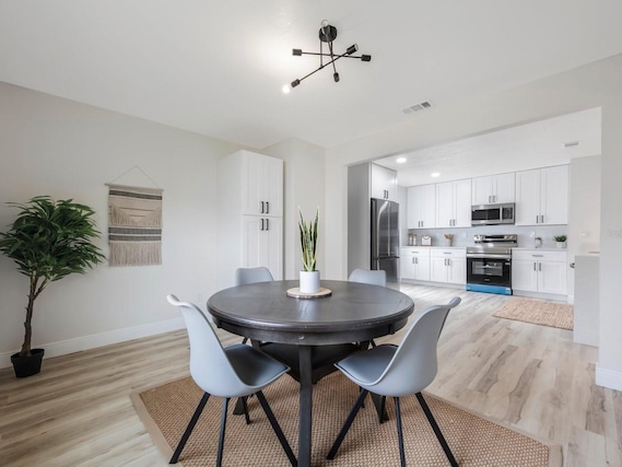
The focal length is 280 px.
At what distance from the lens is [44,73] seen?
2300 mm

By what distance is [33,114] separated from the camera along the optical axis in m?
2.54

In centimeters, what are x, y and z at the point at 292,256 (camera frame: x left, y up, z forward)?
(27, -32, 385)

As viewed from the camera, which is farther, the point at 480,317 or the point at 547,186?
the point at 547,186

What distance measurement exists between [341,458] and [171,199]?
10.4 ft

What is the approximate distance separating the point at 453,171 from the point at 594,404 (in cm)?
462

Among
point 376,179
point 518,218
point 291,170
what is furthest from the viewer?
point 518,218

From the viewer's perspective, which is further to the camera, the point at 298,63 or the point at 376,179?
the point at 376,179

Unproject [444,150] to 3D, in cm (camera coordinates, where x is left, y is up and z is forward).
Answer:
(-208, 130, 452)

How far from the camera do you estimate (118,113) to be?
3.04m

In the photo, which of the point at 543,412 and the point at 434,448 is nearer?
the point at 434,448

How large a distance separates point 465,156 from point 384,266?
7.48ft

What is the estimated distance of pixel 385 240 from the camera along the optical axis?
495 centimetres

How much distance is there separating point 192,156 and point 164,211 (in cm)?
82

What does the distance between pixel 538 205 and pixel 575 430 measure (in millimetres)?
5246

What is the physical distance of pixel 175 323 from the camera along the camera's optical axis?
3.43 metres

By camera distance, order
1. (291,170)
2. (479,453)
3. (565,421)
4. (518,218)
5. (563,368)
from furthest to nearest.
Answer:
1. (518,218)
2. (291,170)
3. (563,368)
4. (565,421)
5. (479,453)

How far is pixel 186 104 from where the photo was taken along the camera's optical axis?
289cm

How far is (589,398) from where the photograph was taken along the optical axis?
211cm

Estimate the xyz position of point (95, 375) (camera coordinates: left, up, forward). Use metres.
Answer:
(1.81, -1.19, 2.29)

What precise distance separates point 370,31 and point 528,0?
90 centimetres

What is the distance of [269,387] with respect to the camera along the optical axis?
2.21 metres

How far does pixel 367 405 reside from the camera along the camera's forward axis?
77.6 inches
